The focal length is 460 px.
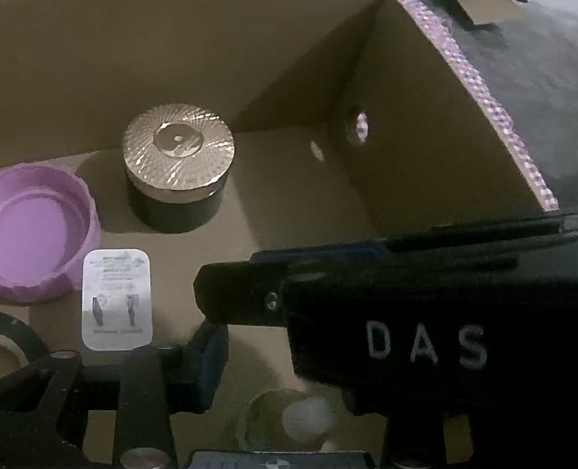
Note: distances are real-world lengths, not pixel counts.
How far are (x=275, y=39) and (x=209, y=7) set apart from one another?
0.043 meters

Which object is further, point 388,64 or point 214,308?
point 388,64

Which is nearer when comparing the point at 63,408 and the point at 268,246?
the point at 63,408

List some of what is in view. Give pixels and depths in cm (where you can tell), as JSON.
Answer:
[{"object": "cardboard box", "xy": [65, 80], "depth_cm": 19.5}, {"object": "purple lid", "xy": [28, 239], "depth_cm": 19.9}, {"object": "white plug", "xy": [117, 300], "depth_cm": 16.1}, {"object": "gold-lidded dark jar", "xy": [178, 169], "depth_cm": 20.5}, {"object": "small green glass bottle", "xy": [279, 419]}]

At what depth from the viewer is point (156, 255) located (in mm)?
224

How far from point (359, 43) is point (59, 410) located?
233 millimetres

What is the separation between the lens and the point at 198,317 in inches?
8.48

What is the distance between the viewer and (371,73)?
0.243 meters

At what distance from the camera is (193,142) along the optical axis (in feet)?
0.697

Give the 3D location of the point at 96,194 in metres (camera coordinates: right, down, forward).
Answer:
(-0.104, -0.021, 0.231)

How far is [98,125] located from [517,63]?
158.8 centimetres

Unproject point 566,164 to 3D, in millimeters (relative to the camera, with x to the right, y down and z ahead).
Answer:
(836, -202, 1183)

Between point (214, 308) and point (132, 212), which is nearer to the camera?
point (214, 308)

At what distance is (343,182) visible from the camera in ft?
0.917

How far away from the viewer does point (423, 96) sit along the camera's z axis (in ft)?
0.688

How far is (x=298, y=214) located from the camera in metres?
0.259

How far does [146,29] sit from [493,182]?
0.170 meters

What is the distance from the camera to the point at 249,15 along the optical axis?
20.3 centimetres
